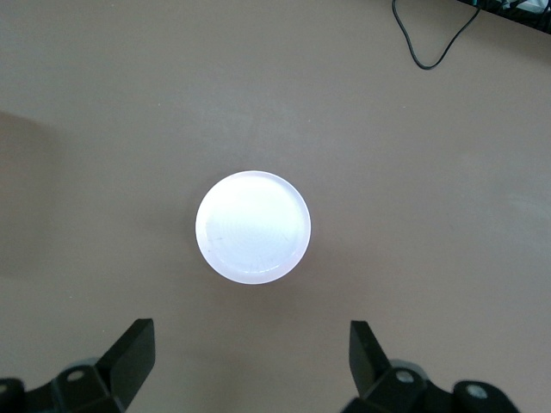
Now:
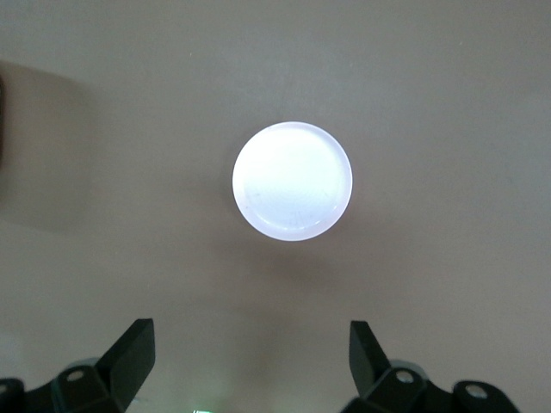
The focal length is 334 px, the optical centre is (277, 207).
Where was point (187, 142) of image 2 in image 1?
[151, 186]
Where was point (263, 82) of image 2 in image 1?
[227, 132]
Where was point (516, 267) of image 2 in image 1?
[460, 307]
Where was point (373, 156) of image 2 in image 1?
[329, 203]
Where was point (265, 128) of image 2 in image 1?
[229, 176]
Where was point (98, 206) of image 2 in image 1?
[54, 249]
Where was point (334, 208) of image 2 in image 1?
[294, 253]
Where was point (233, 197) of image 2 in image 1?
[196, 241]
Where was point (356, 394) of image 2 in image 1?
on the gripper
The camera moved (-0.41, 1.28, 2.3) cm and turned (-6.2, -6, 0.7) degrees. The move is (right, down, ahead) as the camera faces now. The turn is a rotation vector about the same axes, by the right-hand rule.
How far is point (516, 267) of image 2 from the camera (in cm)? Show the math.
In image 1: (460, 307)
Lens distortion: small
With the camera's turn undone = (460, 307) rotated by (6.2, 6, -0.7) degrees = (504, 271)
Disparity in x = 504 - 516 = -12 px
Pixels from centre = 504 - 277 = 227 px
Depth = (focal length × move right - pixels from centre × move ahead) / disparity = (334 × (-0.41) - 227 × 2.3) / (-12) = (-136.94 - 522.1) / (-12) = -659.04 / (-12) = 54.9 cm
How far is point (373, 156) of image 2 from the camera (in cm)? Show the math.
In image 1: (329, 203)
Lens distortion: small
With the camera's turn undone = (329, 203) rotated by (6.2, 6, -0.7) degrees = (366, 165)
Disparity in y = 165 - 156 = 9 px, too small to triangulate
Depth by eye ≈ 51.8 cm
